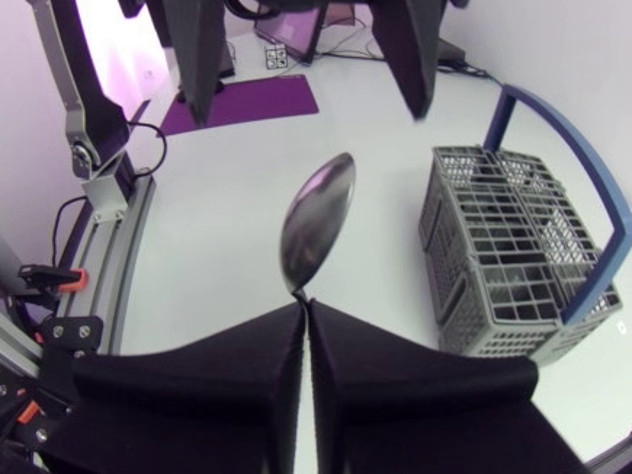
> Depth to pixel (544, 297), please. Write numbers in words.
Two hundred four millimetres
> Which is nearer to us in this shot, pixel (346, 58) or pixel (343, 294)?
Pixel (343, 294)
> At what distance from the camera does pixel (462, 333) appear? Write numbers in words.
Two hundred fifty-two millimetres
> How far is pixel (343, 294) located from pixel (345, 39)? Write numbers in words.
One thousand eighty-two millimetres
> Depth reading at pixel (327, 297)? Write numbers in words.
Three hundred fifty-five millimetres
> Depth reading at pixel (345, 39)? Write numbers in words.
One thousand eighty-one millimetres
